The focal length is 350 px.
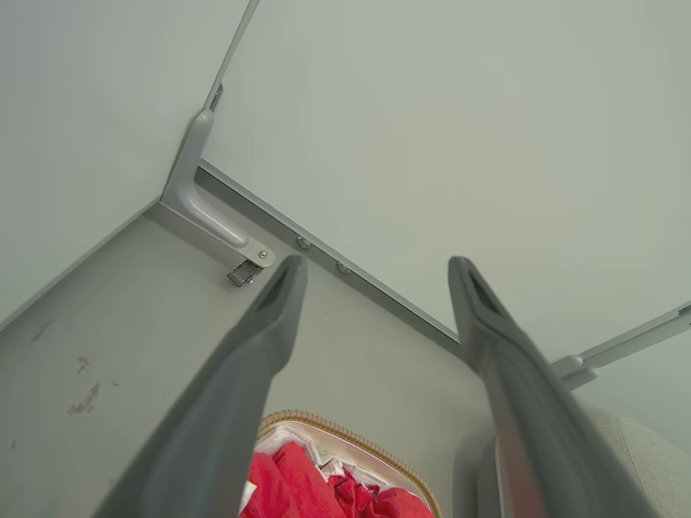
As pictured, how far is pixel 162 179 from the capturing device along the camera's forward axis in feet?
1.706

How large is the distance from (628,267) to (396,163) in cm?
48.7

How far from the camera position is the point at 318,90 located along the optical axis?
0.542m

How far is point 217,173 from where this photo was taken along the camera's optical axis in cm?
67.7

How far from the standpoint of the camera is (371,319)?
0.807m

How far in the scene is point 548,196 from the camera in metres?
0.572

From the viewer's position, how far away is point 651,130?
1.547ft

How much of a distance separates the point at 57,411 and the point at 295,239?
0.500 metres

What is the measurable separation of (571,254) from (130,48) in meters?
0.713

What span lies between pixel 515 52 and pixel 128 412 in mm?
698

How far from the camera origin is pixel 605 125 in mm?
482

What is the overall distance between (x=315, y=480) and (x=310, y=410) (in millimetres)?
198

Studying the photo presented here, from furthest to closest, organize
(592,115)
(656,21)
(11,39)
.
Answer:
(592,115) → (656,21) → (11,39)

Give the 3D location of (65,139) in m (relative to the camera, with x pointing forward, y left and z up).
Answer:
(0.276, 0.219, 0.094)

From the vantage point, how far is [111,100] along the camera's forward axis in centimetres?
29.6

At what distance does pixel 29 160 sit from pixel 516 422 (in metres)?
0.339

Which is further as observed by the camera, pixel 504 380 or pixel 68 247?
pixel 68 247

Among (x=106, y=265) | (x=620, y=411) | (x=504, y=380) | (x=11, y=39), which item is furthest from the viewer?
(x=620, y=411)

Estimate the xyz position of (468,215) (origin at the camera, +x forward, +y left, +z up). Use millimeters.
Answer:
(626, -227, 80)

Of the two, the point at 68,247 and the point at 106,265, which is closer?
the point at 68,247

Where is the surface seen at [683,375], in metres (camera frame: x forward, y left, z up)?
(0.767, -0.806, -0.282)

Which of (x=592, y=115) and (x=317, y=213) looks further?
(x=317, y=213)

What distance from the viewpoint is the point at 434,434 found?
28.31 inches
